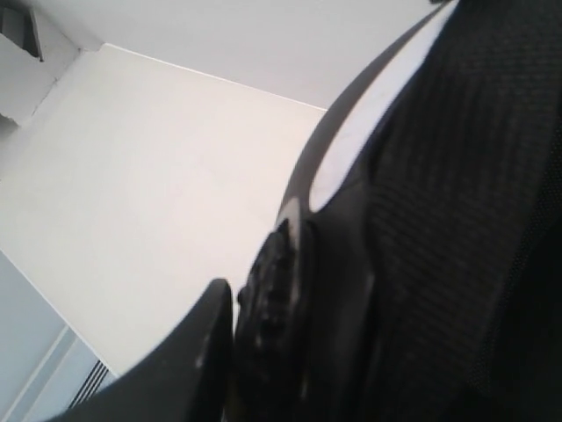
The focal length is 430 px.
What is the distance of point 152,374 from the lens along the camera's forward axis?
2.90 inches

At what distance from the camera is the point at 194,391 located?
7.0 centimetres

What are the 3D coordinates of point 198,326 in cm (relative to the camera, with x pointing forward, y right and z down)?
(9.1, -1.7, 2.8)

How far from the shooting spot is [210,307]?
10.0 cm

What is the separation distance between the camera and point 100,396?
2.64 inches

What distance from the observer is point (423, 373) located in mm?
67

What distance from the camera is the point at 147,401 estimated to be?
65mm

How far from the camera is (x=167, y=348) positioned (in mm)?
83

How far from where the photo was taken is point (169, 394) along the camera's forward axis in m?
0.067

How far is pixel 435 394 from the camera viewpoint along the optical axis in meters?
0.065
